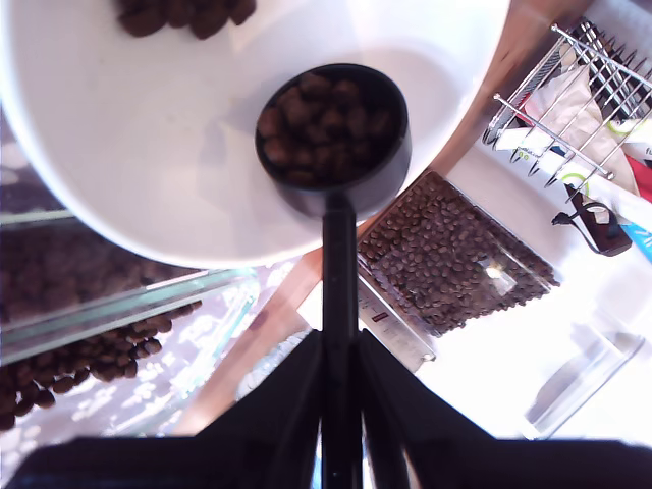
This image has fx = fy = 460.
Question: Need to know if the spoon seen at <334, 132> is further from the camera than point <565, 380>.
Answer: No

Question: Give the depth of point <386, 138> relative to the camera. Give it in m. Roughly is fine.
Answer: 0.13

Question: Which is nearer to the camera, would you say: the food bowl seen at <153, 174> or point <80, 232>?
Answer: food bowl seen at <153, 174>

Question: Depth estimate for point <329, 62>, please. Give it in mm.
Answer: 149

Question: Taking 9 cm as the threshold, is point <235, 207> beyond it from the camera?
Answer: Yes

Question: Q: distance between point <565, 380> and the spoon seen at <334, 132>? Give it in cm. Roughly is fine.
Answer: 43

